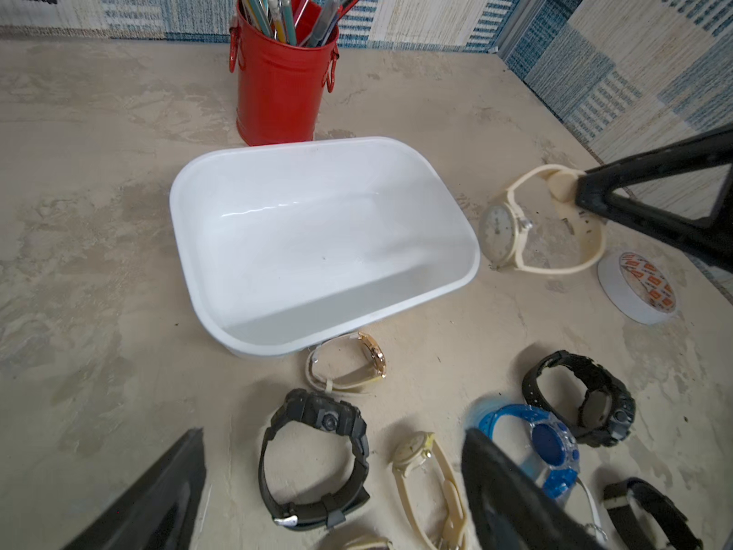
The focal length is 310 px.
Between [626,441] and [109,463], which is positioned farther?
[626,441]

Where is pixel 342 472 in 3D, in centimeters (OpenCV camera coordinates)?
(-1.9, 13.3, 22.3)

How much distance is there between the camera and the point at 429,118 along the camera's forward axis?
480 millimetres

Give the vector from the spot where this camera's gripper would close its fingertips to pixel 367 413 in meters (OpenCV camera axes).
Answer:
(0.009, 0.054, 0.152)

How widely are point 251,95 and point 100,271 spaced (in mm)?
205

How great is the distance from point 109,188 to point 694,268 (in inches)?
30.92

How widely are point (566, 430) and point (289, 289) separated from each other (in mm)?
247

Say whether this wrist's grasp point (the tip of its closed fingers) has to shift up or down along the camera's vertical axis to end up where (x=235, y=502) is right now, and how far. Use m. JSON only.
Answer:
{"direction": "down", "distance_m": 0.088}

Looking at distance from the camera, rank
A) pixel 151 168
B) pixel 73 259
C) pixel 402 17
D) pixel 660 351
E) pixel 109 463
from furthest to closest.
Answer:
pixel 402 17, pixel 660 351, pixel 151 168, pixel 73 259, pixel 109 463

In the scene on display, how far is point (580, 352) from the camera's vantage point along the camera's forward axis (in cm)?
36.0

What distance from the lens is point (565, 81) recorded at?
62.9 cm

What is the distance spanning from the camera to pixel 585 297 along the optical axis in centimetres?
40.7

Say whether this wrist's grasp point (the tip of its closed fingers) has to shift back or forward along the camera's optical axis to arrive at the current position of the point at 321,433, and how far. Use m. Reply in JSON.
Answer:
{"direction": "forward", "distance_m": 0.133}

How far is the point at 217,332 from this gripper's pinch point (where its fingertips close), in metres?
0.110

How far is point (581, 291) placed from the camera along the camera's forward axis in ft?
1.342

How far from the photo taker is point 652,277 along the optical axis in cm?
43.6

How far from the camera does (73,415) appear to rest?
17.8 centimetres

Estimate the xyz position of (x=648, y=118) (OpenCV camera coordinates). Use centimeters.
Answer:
(46.4, -24.4, 55.8)

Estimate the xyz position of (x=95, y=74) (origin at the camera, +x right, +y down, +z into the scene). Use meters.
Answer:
(-0.298, -0.207, 0.303)

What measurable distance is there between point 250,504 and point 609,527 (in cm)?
28.8

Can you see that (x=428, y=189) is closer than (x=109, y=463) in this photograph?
No

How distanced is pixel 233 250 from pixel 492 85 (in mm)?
598

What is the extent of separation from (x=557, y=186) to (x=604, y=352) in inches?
10.72

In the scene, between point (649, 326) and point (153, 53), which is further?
point (649, 326)

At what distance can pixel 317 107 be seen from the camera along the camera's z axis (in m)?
0.322

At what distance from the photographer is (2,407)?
0.167 metres

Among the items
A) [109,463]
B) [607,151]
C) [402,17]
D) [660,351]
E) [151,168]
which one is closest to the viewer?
[109,463]
